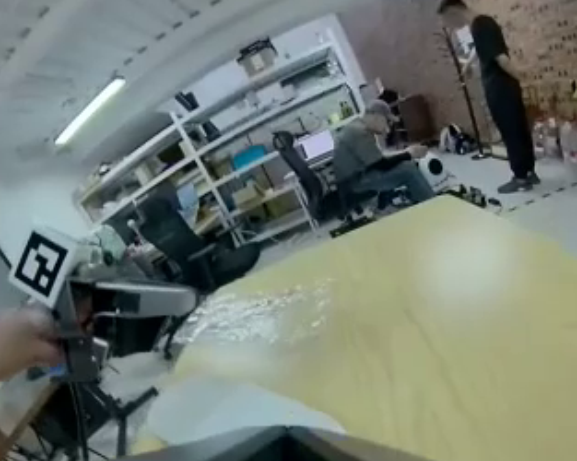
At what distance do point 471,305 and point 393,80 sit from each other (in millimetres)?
7029

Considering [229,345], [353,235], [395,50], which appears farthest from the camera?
[395,50]

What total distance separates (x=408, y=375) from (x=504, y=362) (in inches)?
3.57

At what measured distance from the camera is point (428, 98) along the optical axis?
15.815ft

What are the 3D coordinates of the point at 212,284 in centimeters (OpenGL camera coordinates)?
(-53.4, -37.2, -188.7)

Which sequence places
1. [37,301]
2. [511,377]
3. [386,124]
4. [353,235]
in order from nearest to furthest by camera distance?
[511,377], [37,301], [353,235], [386,124]

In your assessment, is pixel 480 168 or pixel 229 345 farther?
pixel 480 168

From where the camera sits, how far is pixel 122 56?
2.958 metres

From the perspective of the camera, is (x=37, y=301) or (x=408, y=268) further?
(x=408, y=268)

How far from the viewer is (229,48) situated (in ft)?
11.349

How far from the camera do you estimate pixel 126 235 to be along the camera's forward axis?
3.422 metres

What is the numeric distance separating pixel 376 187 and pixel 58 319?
218.0 centimetres

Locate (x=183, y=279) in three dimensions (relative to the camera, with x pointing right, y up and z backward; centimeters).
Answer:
(-92.7, -40.9, -233.1)

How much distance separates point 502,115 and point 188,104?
5.814m

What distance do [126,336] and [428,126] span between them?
6.080 metres

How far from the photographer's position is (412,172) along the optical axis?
2044mm

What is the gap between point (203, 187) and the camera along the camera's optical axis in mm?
3490

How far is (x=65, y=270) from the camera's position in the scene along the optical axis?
22.8cm

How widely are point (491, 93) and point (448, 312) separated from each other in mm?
2455

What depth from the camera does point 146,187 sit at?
348.3 cm

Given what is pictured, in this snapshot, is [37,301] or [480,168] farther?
[480,168]

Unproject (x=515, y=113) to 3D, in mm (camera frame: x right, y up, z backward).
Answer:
(1752, 999, -1823)

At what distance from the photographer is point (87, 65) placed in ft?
8.732
